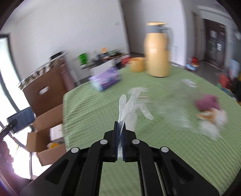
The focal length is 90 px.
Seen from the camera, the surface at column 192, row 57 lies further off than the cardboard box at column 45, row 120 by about 172.3 centimetres.
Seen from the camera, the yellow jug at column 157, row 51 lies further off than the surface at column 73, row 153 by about 33.3 centimetres.
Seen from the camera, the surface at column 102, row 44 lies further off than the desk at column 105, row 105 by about 177.2 centimetres.
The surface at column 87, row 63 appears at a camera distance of 201.0 centimetres.
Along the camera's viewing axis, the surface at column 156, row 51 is 39.5 centimetres out.
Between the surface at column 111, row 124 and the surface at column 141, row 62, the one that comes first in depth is the surface at column 111, row 124.
